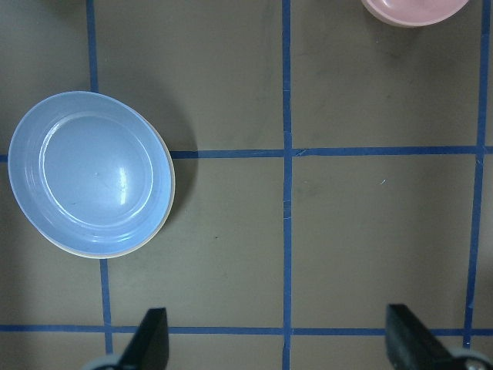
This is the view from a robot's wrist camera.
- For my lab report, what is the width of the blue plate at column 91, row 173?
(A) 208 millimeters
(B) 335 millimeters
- (A)
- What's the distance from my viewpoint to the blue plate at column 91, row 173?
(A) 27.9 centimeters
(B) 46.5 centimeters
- (B)
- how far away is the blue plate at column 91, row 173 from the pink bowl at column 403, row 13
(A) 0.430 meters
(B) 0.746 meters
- (A)
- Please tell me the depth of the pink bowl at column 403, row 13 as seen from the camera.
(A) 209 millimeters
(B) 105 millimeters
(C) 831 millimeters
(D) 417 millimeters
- (D)
